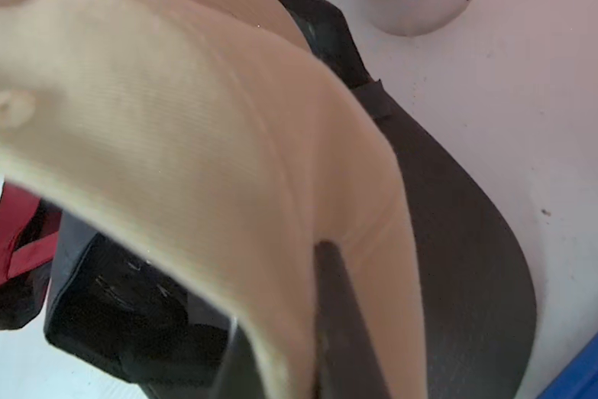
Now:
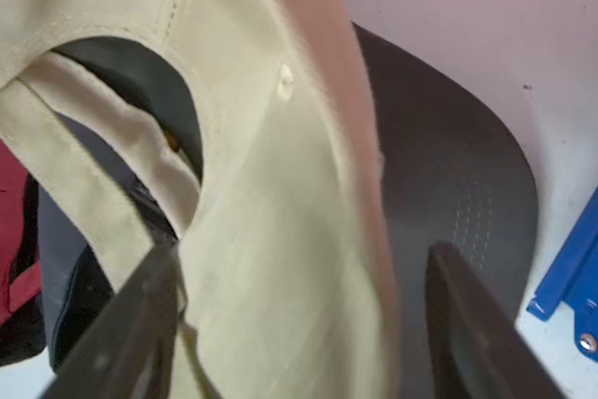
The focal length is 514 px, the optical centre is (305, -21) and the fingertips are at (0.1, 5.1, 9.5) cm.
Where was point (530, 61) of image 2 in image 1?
[554, 185]
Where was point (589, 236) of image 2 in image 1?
[580, 382]
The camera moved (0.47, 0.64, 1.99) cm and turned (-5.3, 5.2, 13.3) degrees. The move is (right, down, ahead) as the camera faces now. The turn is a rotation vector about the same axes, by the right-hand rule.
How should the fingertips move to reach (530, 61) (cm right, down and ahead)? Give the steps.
Same point in image 1: (554, 185)
Lens distortion: small, but non-square pixels can throw off triangulation
Depth by eye ≈ 28.5 cm
Right of the camera ≈ 12.5 cm
Down from the camera ≈ 4.3 cm
Offset = (right, down, depth) - fingertips = (12.5, 4.3, 28.5) - (0.1, 5.1, 9.5) = (12.4, -0.8, 19.0) cm
Would closing now pinch that exact spot? no
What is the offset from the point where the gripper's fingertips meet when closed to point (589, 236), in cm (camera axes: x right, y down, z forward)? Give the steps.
Same point in image 1: (580, 382)
Lens distortion: small, but non-square pixels can throw off triangulation
Depth by eye ≈ 21.7 cm
Right of the camera ≈ 12.1 cm
Down from the camera ≈ 10.2 cm
Offset = (right, down, depth) - fingertips = (12.1, 10.2, 21.7) - (0.1, 5.1, 9.5) = (12.0, 5.1, 12.2) cm
Would closing now pinch that exact spot? no
